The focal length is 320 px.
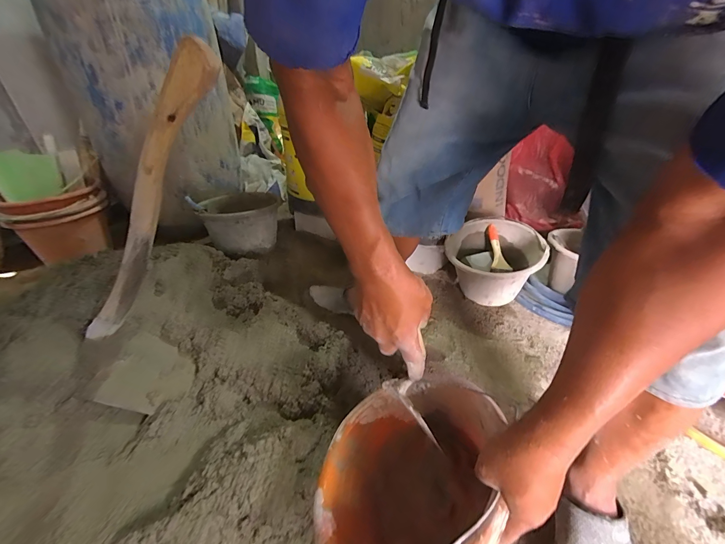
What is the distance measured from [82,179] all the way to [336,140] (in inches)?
46.31

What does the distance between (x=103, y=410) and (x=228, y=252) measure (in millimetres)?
513

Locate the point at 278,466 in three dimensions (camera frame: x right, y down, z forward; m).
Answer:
(-0.134, 0.309, 0.512)

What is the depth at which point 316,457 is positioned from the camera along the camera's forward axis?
528 millimetres

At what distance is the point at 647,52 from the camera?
29.7 cm

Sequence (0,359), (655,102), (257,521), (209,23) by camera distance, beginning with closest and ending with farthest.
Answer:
(655,102) → (257,521) → (0,359) → (209,23)

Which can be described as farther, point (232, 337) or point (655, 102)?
point (232, 337)

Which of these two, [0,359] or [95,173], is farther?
[95,173]

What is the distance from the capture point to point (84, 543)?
46.6cm

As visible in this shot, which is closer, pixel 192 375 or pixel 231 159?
pixel 192 375

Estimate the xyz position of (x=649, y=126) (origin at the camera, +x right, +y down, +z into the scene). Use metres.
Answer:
(0.268, -0.137, 0.302)

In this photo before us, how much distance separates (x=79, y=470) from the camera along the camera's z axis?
1.789ft

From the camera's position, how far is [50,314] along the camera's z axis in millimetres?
670

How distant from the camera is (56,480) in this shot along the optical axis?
527 mm

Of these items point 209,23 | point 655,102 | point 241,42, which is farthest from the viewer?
point 241,42

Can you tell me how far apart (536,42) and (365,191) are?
0.884ft

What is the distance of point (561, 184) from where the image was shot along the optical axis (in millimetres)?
1132

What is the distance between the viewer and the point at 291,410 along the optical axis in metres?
0.631

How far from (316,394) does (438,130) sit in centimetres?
52.8

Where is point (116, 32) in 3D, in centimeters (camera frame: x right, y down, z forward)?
(-70.3, -68.5, 92.4)

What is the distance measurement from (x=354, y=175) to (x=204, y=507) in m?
0.517

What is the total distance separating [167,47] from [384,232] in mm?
1115

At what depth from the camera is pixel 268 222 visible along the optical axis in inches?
42.97
